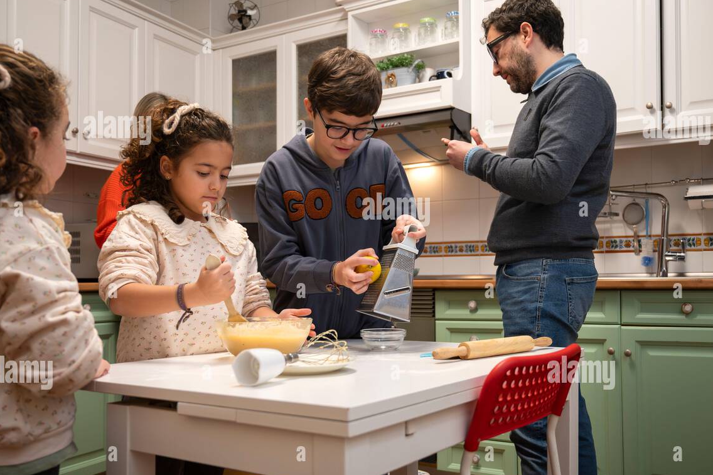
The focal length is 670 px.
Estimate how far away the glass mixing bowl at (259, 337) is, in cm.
112.7
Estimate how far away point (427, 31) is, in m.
3.281
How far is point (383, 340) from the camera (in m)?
1.376
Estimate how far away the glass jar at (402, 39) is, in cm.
333.0
